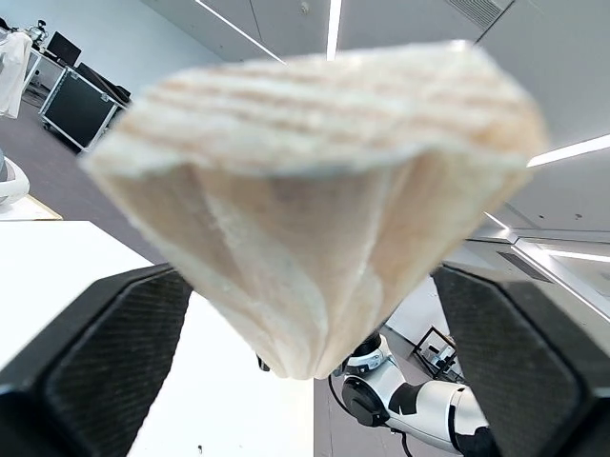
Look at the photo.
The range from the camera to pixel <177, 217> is 0.054 m.
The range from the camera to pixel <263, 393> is 0.542 m.
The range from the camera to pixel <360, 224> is 0.055 m.
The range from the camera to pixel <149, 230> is 0.057 m.
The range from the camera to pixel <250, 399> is 0.508 m.
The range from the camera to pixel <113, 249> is 0.670 m.
